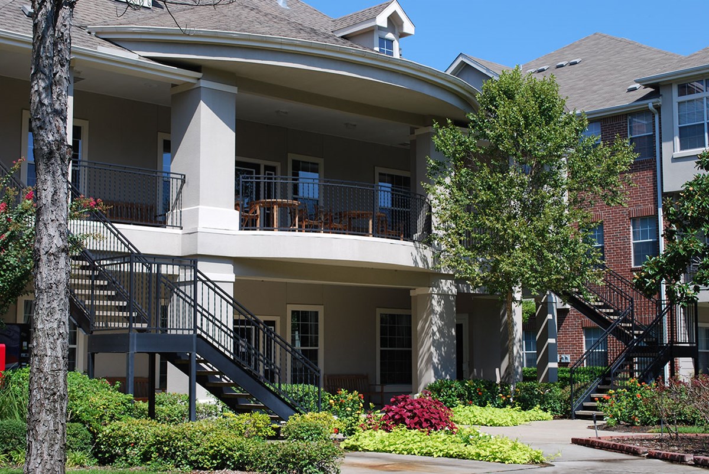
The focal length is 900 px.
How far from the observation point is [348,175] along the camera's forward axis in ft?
80.5

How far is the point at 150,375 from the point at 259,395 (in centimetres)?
191

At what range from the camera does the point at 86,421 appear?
1199cm

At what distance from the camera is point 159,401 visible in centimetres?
1619

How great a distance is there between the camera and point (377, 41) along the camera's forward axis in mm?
22781

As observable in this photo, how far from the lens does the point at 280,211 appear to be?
22312 mm

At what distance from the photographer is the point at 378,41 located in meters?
22.9

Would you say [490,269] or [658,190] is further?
[658,190]

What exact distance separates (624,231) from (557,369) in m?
7.31

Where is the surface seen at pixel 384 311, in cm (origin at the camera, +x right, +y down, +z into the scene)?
(85, 211, 2544)

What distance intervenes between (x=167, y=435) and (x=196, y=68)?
9.30 meters

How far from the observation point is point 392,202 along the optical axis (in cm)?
2491

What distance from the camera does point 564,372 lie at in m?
29.3

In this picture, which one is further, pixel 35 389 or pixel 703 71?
pixel 703 71

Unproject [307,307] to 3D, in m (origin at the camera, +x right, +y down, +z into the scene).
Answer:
(-1.23, 1.85, 23.56)

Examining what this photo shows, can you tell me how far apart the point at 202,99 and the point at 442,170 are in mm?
6265

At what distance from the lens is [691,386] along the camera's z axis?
1594cm

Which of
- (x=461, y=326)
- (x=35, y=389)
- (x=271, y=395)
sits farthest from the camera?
(x=461, y=326)

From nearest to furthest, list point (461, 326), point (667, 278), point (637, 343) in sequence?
point (667, 278) → point (637, 343) → point (461, 326)

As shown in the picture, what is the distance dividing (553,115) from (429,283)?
4.93 m

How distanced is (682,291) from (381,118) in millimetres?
8041

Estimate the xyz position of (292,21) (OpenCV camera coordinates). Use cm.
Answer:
(-158, -548, 2277)

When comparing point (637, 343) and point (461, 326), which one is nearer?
point (637, 343)
